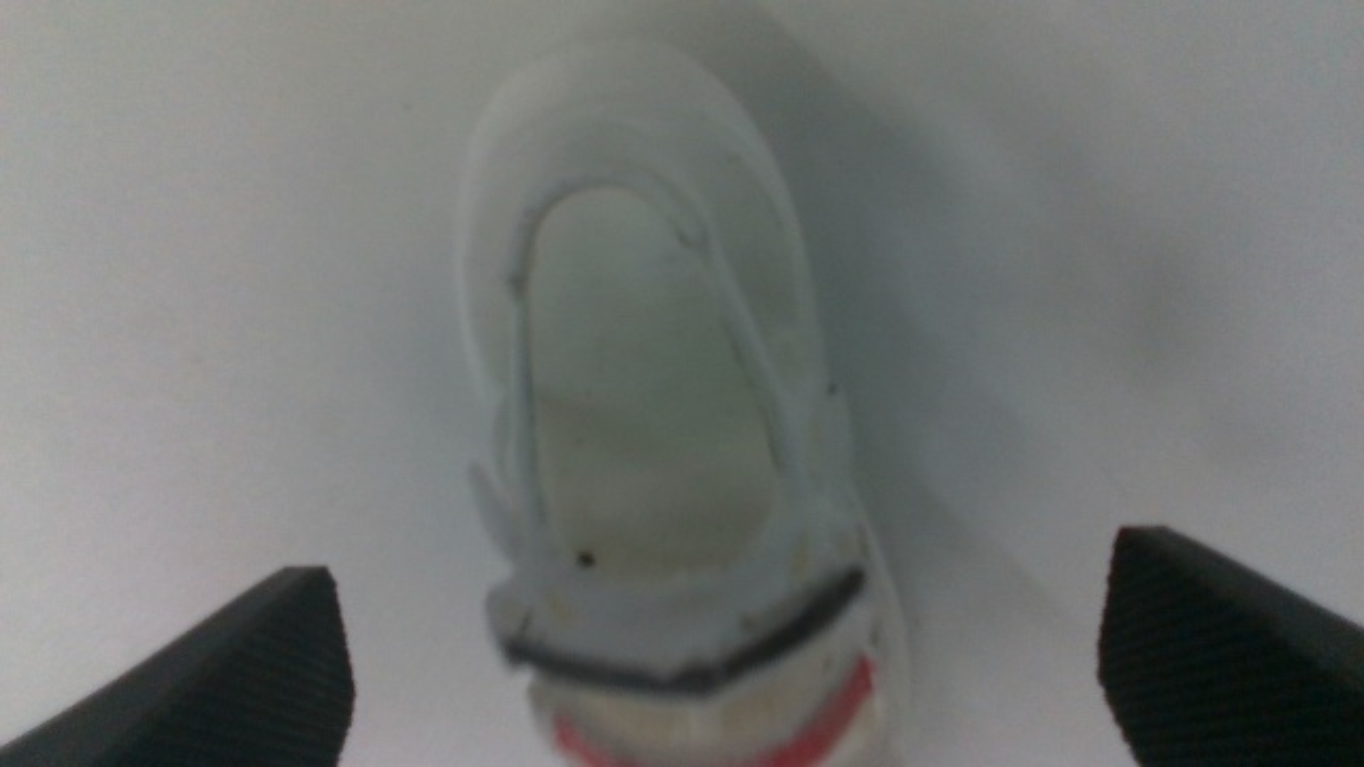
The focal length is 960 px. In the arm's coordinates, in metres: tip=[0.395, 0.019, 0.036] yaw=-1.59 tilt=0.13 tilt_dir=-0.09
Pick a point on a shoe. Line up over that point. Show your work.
Shoe: pixel (648, 427)
Going straight down, the gripper lands at: (711, 508)
Error right in the image ~ -0.009 m
Error up in the image ~ 0.015 m
Image right, in the arm's axes = (cos(yaw), sin(yaw)) = (cos(-1.59), sin(-1.59)) = (-0.019, -1.000)
Image up, in the arm's axes = (-sin(yaw), cos(yaw)) = (1.000, -0.019)
Move = error right * image right + error up * image up = -0.009 * (-0.019, -1.000) + 0.015 * (1.000, -0.019) = (0.015, 0.009) m
Target = tip + move = (0.395, 0.019) + (0.015, 0.009) = (0.410, 0.028) m
Length of the move = sqrt(0.015**2 + 0.009**2) = 0.017 m
Lined up before the move (within 0.02 m)? 0.017 < 0.02, so yes
